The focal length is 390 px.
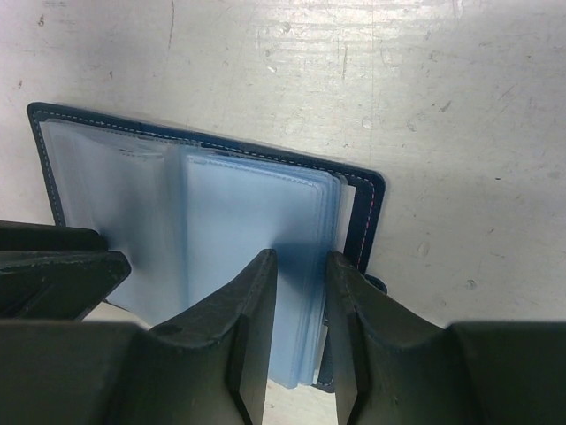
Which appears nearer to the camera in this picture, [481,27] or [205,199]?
[481,27]

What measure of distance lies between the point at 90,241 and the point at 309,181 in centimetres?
11.3

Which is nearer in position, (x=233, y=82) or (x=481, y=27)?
(x=481, y=27)

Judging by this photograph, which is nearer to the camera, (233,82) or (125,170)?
(233,82)

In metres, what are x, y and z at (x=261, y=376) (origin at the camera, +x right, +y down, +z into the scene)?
(-0.006, 0.045, 0.105)

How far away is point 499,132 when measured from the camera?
116mm

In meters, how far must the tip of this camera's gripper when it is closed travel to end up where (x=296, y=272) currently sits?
0.012

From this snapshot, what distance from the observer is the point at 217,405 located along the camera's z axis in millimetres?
61

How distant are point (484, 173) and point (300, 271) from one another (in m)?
0.078

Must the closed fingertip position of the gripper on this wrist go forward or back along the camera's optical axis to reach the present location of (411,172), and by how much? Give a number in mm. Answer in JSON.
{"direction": "back", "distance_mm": 19}

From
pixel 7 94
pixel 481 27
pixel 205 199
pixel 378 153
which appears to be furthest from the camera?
pixel 7 94

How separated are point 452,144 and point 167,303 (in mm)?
154

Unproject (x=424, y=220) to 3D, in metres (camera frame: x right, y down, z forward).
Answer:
(0.051, 0.003, 0.135)

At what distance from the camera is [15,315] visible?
139 millimetres

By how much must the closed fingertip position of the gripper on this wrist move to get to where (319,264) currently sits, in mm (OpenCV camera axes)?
(8, 3, 4)

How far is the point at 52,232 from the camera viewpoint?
0.170m

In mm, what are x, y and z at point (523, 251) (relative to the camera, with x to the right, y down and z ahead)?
(82, 13, 125)

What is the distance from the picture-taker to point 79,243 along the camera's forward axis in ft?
0.592

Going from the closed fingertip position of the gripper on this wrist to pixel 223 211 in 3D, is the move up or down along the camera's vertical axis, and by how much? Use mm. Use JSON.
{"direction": "up", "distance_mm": 19}

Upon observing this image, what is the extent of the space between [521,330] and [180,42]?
14.9 cm

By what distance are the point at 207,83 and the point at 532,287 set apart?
0.140 meters

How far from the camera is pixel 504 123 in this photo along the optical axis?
0.375ft

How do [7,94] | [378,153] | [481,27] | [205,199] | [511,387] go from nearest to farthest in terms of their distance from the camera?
[511,387] < [481,27] < [378,153] < [205,199] < [7,94]

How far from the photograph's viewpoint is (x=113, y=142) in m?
0.171

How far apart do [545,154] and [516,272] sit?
0.138 ft

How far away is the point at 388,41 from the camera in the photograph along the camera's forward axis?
11.9 centimetres

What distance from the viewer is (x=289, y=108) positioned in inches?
5.49
